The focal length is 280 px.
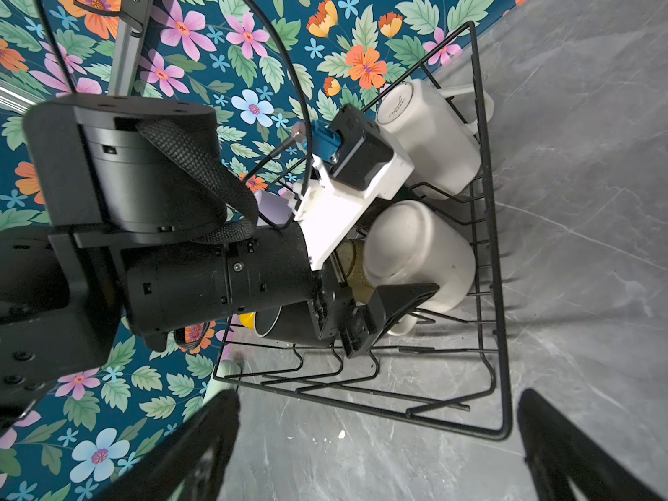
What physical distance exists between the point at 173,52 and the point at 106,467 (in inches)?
31.34

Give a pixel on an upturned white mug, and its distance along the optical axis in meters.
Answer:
[419, 255], 0.226 meters

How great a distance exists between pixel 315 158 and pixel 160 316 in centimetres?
12.6

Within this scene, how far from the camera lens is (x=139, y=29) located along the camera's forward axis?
494mm

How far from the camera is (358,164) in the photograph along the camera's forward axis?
0.155 meters

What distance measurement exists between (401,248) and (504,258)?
0.119 metres

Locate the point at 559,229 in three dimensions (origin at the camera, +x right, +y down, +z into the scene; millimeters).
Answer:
(209, -18, 234)

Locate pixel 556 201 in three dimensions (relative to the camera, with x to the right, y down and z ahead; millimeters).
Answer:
(215, -45, 243)

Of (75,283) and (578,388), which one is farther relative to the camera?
(578,388)

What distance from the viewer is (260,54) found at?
1.755ft

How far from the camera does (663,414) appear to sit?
0.509 ft

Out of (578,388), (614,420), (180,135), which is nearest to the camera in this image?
(180,135)

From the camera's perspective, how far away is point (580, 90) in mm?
253

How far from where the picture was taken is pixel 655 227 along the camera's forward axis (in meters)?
0.180

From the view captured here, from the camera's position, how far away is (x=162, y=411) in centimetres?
75.0

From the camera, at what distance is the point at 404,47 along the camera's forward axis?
0.467 metres

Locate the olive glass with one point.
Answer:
(351, 269)

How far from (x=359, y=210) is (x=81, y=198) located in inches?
5.34

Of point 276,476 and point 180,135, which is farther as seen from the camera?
point 276,476
